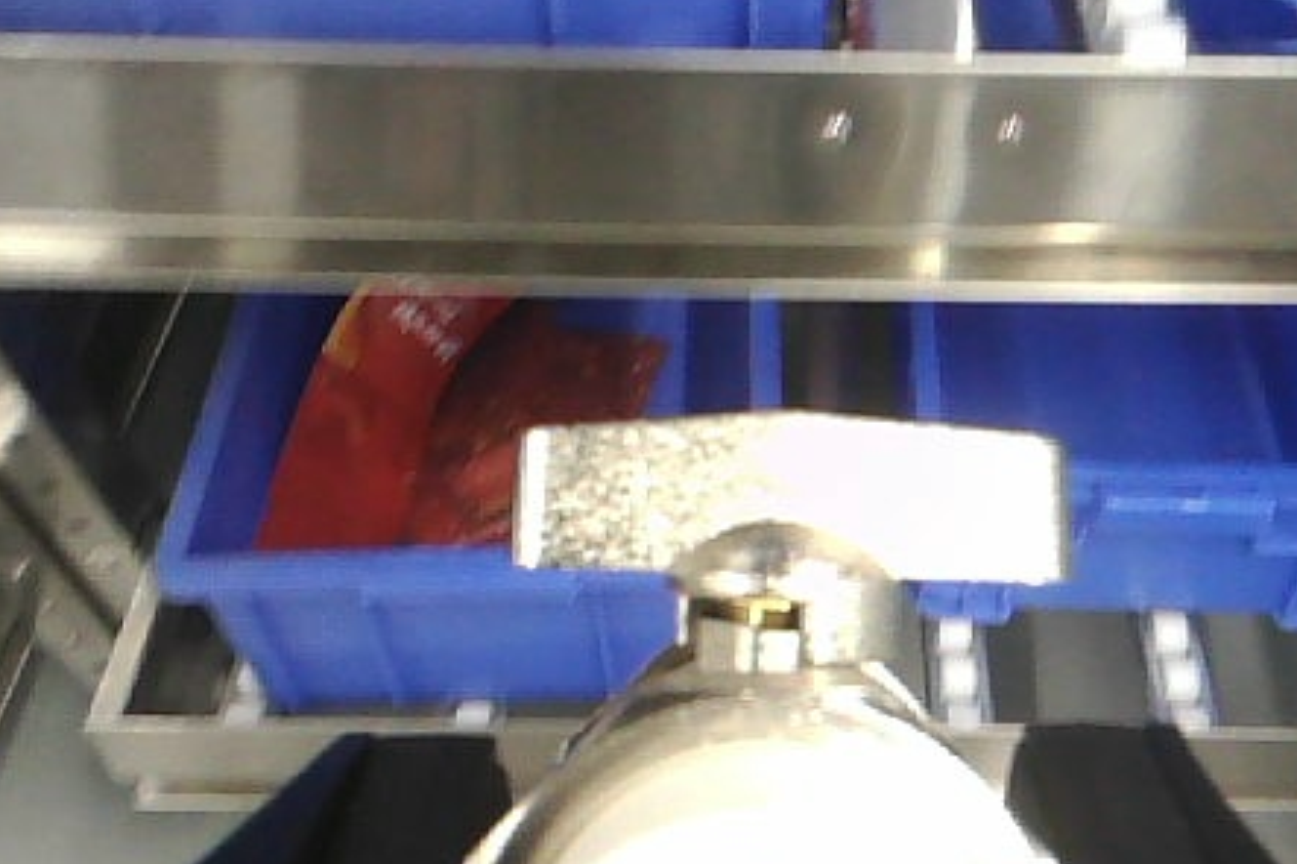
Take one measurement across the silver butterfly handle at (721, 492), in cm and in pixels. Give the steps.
Real size ≈ 6.4 cm
Endpoints: (520, 487), (1067, 502)
Size in the image = sqrt((1067 - 520)^2 + (502 - 487)^2) = 547 px
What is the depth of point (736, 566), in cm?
14.0
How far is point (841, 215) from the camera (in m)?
0.52
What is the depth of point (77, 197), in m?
0.53
